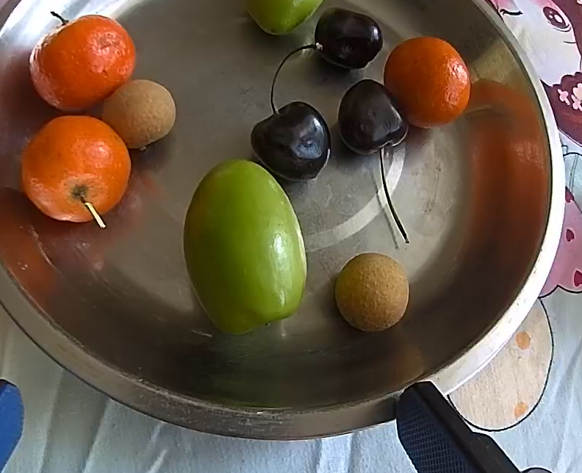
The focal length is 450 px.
> Find the depth of the surface at (236,211).
A: 13.0 centimeters
B: 32.8 centimeters
C: 20.7 centimeters
A: 13.0 centimeters
> Is the surface at (113,291) more remote from the camera than the surface at (563,132)?
A: Yes
B: No
B: No
> How far does the camera sit from the surface at (437,163)?
A: 18.4 centimeters
B: 36.7 centimeters
A: 18.4 centimeters
